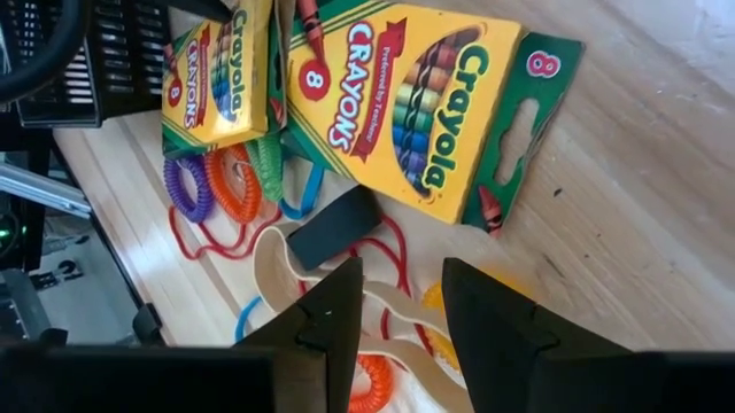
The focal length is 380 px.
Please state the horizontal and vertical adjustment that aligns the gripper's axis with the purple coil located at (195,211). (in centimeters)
12.8 left; 3.6 down
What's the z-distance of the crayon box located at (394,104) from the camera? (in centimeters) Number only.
14.0
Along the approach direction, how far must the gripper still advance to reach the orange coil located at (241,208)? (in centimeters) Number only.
10.9
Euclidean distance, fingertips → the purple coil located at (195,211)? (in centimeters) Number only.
19.3
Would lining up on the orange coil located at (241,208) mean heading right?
No
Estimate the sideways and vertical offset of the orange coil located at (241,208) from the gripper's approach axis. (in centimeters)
8.5 left; 2.2 down
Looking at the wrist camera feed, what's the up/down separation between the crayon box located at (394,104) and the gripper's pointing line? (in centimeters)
4.3 up
